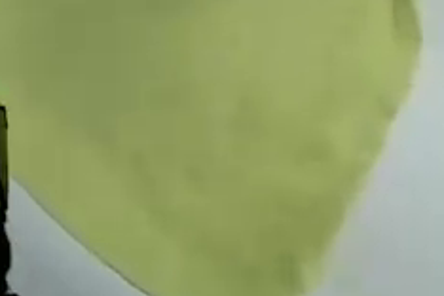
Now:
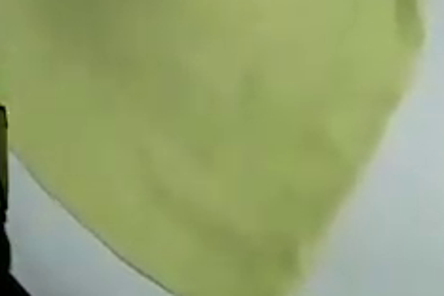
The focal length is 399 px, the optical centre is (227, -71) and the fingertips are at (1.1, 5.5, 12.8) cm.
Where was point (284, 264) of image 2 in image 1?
[285, 280]
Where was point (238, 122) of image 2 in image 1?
[234, 136]
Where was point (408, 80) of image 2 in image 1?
[406, 85]
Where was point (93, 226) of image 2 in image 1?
[92, 245]
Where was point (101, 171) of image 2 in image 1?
[98, 191]
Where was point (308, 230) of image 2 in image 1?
[310, 246]
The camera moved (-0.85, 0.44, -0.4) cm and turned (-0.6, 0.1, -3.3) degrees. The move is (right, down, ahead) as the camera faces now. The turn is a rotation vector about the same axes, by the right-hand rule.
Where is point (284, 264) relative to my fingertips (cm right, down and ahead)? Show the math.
In image 1: (285, 280)
Lens distortion: too large to triangulate
Estimated depth: about 13.6 cm
Right of the camera: about 2.6 cm
Down from the camera: about 15.7 cm
Offset = (right, down, depth) - fingertips = (2.6, 15.7, 13.6) - (1.1, 5.5, 12.8) = (1.5, 10.2, 0.8) cm
Between the fingers? no
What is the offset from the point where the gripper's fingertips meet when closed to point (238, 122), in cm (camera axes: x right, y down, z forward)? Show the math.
In image 1: (234, 136)
Lens distortion: too large to triangulate
Estimated depth: about 19.6 cm
Right of the camera: about 0.6 cm
Down from the camera: about 10.4 cm
Offset = (right, down, depth) - fingertips = (0.6, 10.4, 19.6) - (1.1, 5.5, 12.8) = (-0.5, 4.9, 6.8) cm
Between the fingers? no
